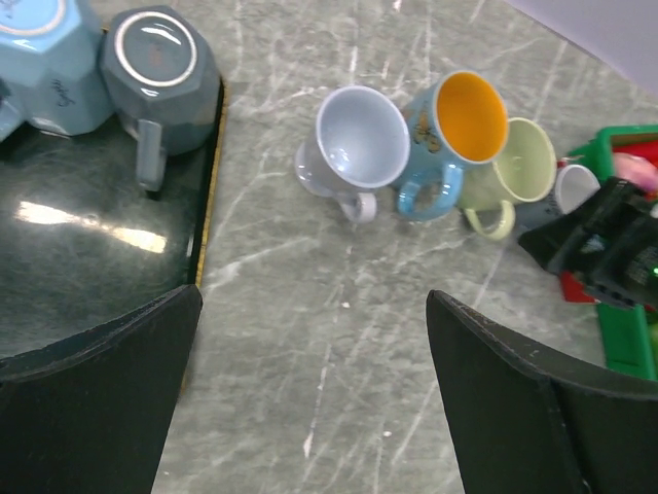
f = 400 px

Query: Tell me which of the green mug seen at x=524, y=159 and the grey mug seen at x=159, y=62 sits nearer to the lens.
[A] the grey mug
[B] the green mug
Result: [A]
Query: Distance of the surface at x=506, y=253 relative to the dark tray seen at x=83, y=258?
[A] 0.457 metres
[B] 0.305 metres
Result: [A]
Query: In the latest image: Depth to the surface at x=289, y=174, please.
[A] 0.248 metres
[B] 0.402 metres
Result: [B]
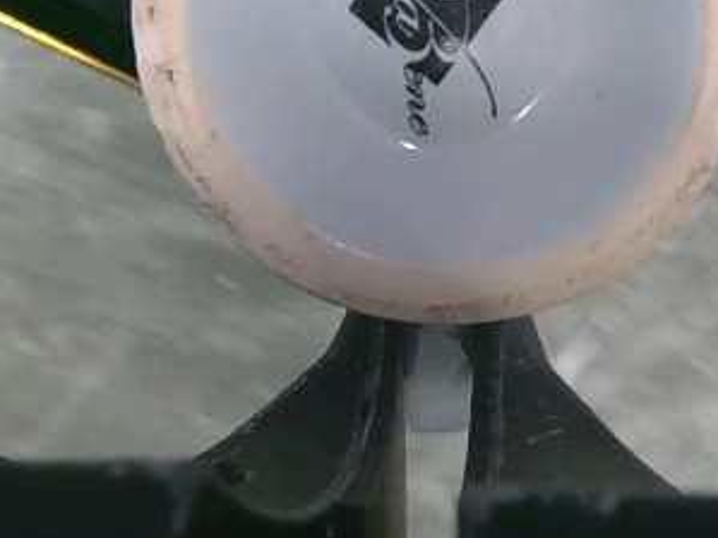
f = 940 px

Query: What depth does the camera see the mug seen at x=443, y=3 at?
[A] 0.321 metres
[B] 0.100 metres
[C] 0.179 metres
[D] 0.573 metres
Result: [B]
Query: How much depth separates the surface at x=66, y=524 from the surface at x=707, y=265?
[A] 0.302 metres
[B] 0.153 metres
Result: [A]
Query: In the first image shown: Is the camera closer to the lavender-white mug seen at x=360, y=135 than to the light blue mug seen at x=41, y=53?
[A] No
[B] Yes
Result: [A]
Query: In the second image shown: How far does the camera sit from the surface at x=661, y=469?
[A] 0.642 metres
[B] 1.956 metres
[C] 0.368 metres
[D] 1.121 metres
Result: [C]
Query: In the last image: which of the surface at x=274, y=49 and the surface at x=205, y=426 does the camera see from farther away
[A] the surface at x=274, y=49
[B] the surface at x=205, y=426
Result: [B]
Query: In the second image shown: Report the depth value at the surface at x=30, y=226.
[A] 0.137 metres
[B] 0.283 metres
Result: [B]
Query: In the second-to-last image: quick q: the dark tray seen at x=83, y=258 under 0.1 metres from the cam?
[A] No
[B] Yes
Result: [A]
